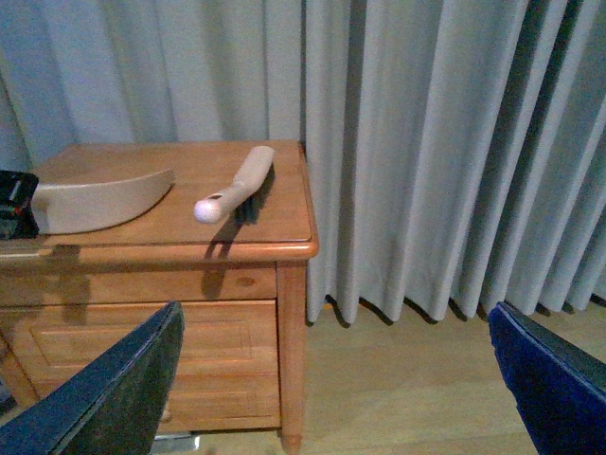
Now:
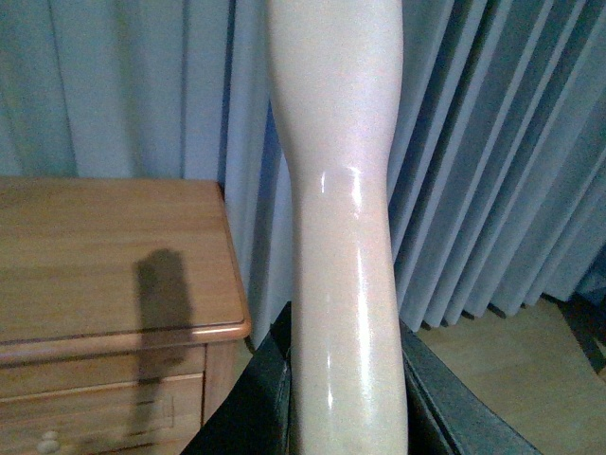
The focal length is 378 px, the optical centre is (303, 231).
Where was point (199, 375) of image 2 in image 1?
[271, 302]
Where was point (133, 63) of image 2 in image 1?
[219, 29]
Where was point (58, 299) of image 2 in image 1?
[148, 220]
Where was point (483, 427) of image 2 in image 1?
on the gripper
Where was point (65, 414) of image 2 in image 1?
hidden
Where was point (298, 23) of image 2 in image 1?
out of view
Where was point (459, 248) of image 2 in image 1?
[582, 215]
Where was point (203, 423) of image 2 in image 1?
[279, 359]
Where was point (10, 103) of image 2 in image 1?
[125, 78]
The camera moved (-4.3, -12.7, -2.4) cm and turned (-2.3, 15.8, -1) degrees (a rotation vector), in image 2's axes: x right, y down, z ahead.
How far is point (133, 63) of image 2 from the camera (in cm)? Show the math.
In image 1: (219, 29)
Lens distortion: small
Corrected for the turn = (219, 29) rotated by (2.3, -15.8, 1) degrees = (100, -17)
Shift in y = -17 − 63 = -80 px
Pixels from centre = -17 − 231 = -248 px
Depth = (focal length × move down − pixels from centre × move ahead) / shift = (378 × (-12.7) − (-248) × (-2.4)) / (-80) = (-4800.6 − 595.2) / (-80) = -5395.8 / (-80) = 67.4 cm
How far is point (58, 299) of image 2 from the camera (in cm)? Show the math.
In image 1: (148, 220)
Lens distortion: small
Corrected for the turn = (148, 220) rotated by (2.3, -15.8, 1) degrees = (6, 197)
Shift in y = 197 − 299 = -102 px
Pixels from centre = 197 − 231 = -34 px
Depth = (focal length × move down − pixels from centre × move ahead) / shift = (378 × (-12.7) − (-34) × (-2.4)) / (-102) = (-4800.6 − 81.6) / (-102) = -4882.2 / (-102) = 47.9 cm
